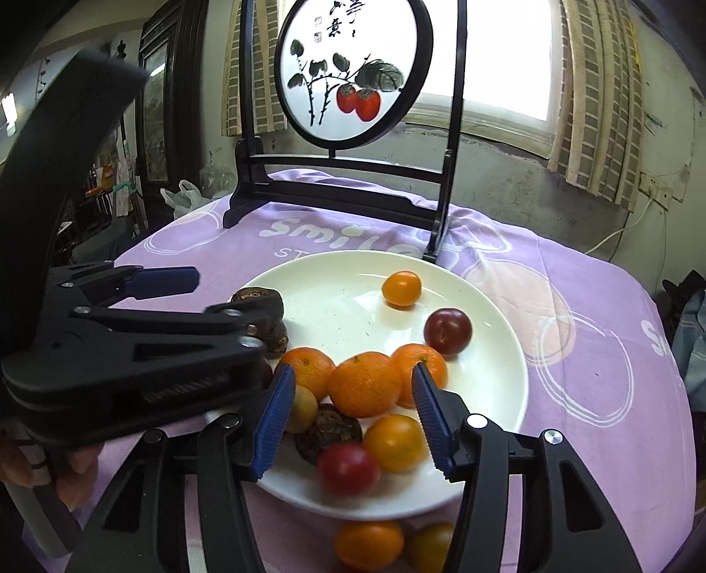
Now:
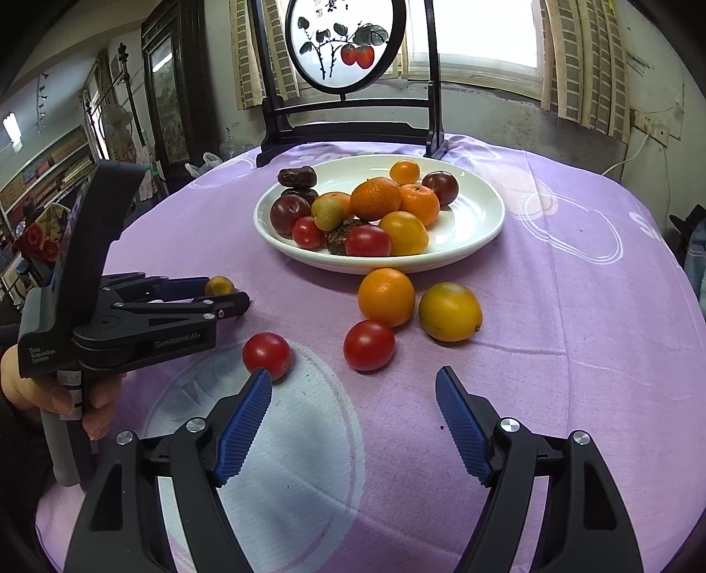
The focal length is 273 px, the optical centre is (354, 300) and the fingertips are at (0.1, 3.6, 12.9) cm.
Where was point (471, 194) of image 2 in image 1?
[484, 334]
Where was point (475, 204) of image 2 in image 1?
[489, 352]
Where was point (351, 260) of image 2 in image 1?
[328, 512]
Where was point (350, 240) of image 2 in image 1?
[326, 467]
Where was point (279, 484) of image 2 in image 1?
out of view
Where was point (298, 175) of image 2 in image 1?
[261, 302]
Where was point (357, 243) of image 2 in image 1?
[335, 475]
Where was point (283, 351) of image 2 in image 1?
out of view
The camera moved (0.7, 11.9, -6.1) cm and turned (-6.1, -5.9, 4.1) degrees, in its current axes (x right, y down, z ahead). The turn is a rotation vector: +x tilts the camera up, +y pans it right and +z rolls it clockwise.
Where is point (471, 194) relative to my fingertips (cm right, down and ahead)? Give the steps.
Match in image 1: (484, 334)
Lens distortion: too large to triangulate
Depth ≈ 27.2 cm
Right of the camera ≈ 13.2 cm
Down from the camera ≈ -12.0 cm
Offset = (right, down, depth) - fingertips = (13.2, -12.0, 27.2) - (0.1, 3.6, 12.9) = (13.1, -15.6, 14.3) cm
Would closing now pinch that exact spot? no
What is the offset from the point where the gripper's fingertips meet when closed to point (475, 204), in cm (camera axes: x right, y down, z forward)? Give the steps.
Match in image 1: (489, 352)
Lens distortion: too large to triangulate
Depth ≈ 26.2 cm
Right of the camera ≈ 13.1 cm
Down from the camera ≈ -10.4 cm
Offset = (right, down, depth) - fingertips = (13.1, -10.4, 26.2) - (0.1, 3.6, 12.9) = (13.0, -14.0, 13.3) cm
Would closing now pinch that exact spot? no
